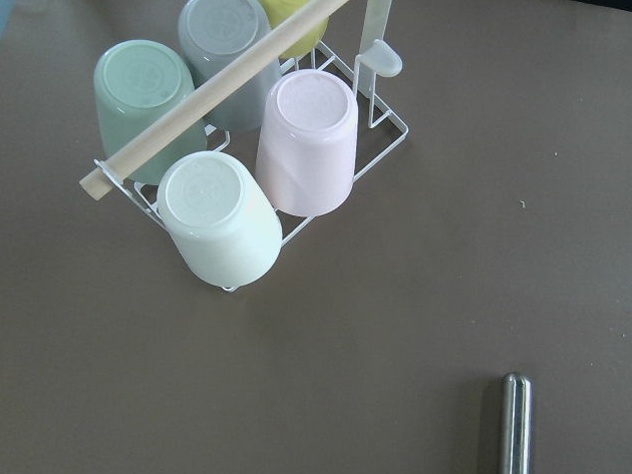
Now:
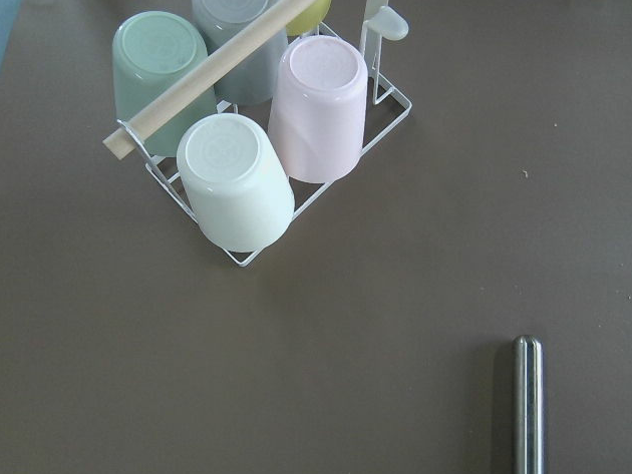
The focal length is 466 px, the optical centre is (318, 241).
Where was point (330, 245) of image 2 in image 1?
[320, 272]
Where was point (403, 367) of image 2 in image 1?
[390, 400]
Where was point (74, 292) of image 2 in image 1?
[58, 313]
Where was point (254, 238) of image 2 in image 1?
[237, 276]
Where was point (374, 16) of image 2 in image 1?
[367, 50]
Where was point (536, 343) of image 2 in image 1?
[525, 382]
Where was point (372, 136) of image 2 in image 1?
[366, 161]
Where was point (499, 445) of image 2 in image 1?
out of view
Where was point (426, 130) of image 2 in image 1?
[423, 156]
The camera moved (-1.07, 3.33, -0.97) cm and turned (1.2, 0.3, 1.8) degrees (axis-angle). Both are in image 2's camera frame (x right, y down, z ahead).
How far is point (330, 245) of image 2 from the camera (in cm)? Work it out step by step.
In image 1: (320, 272)
Lens distortion: small
Corrected for the turn = (320, 272) rotated by (-1.2, -0.3, -1.8) degrees = (319, 282)
Parallax in y = 282 - 245 = 37 px
Pixels from centre = 282 - 241 = 41 px
Depth = (focal length × move down - pixels from centre × move ahead) / parallax = (466 × 3.33 - 41 × (-0.97)) / 37 = (1551.78 - (-39.77)) / 37 = 1591.55 / 37 = 43.0 cm
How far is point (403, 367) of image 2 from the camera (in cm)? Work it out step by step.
In image 1: (390, 400)
Lens distortion: small
Corrected for the turn = (390, 400) rotated by (-1.2, -0.3, -1.8) degrees = (393, 409)
Parallax in y = 409 - 367 = 42 px
Pixels from centre = 409 - 241 = 168 px
Depth = (focal length × move down - pixels from centre × move ahead) / parallax = (466 × 3.33 - 168 × (-0.97)) / 42 = (1551.78 - (-162.96)) / 42 = 1714.74 / 42 = 40.8 cm
